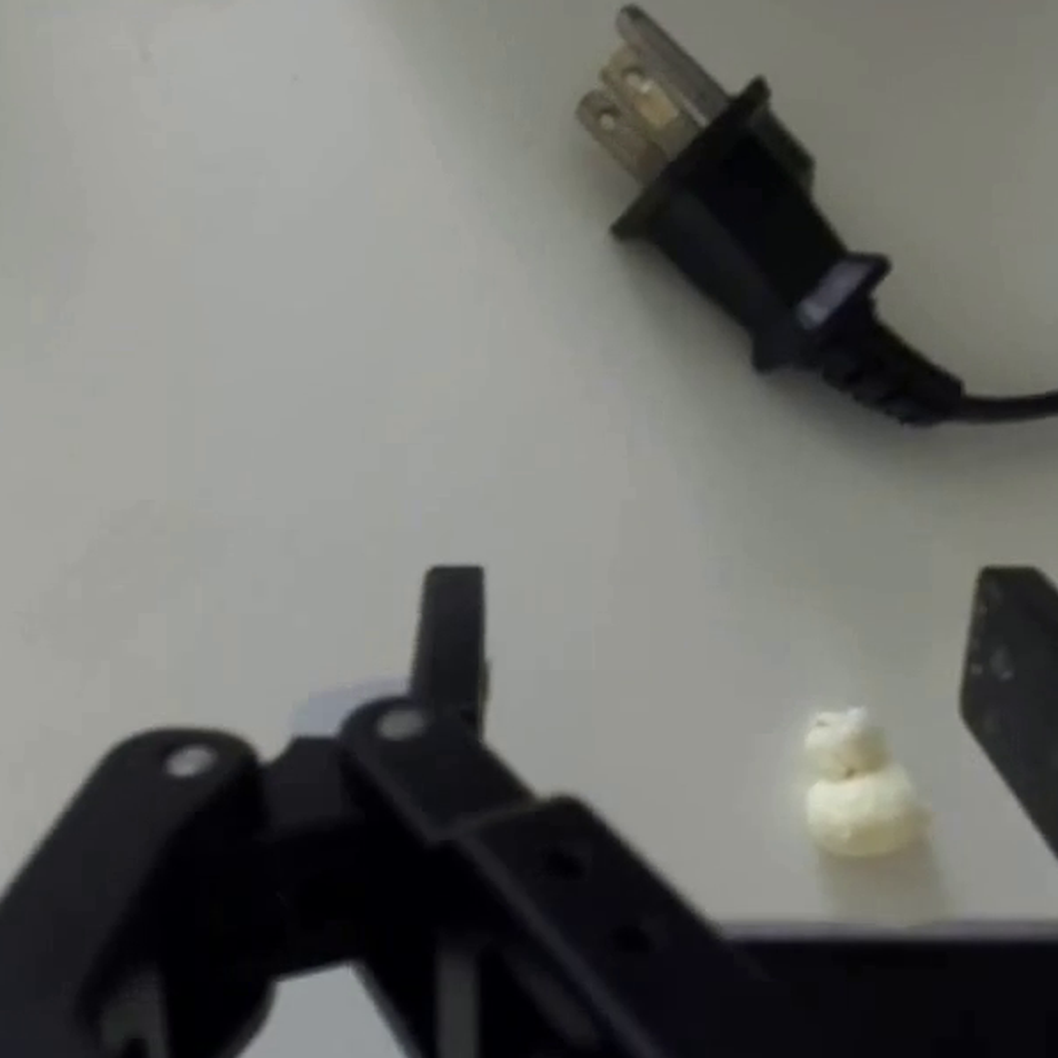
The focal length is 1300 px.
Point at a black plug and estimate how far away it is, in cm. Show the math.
Location: (718, 163)
Edge pixels: (616, 52), (854, 396)
Size in the image = sqrt((854 - 616)^2 + (396 - 52)^2) = 418 px
Real size ≈ 6.3 cm
Distance from the camera = focal length * real size / size in the image = 1300 * 6.3 / 418 = 19.6 cm
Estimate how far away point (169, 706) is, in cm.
19.0
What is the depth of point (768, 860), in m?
0.197
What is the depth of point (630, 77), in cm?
19.1
